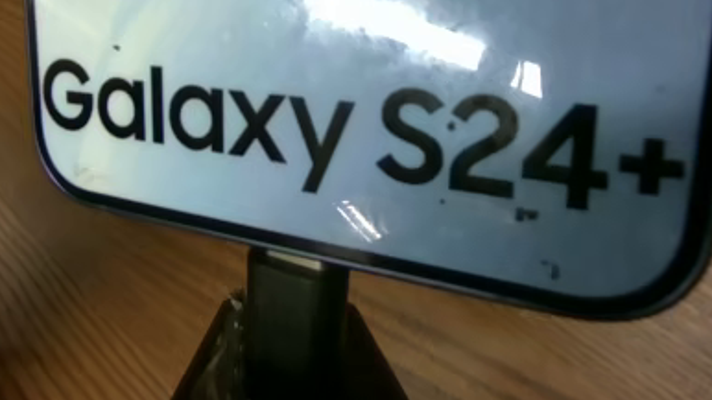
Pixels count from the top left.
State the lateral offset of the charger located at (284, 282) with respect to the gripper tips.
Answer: 0.3 centimeters to the left.
